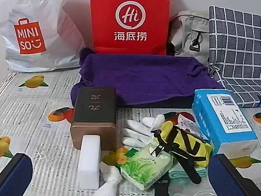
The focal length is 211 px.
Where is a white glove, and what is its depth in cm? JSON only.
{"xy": [141, 129], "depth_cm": 41.3}
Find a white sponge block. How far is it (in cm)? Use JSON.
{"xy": [90, 160], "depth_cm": 30.4}
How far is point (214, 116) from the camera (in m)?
0.376
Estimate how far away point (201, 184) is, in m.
0.316
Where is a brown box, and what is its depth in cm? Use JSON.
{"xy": [94, 116], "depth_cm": 37.1}
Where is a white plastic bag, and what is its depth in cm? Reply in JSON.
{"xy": [35, 21], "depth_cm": 48.8}
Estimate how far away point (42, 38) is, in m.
0.520
